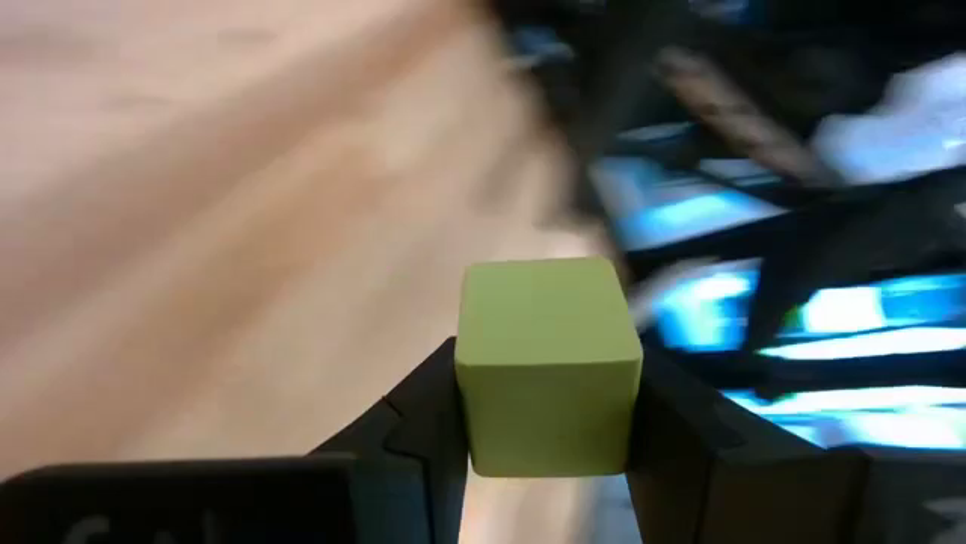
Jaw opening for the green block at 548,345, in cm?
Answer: 3.0 centimetres
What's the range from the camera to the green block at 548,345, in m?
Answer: 0.081 metres
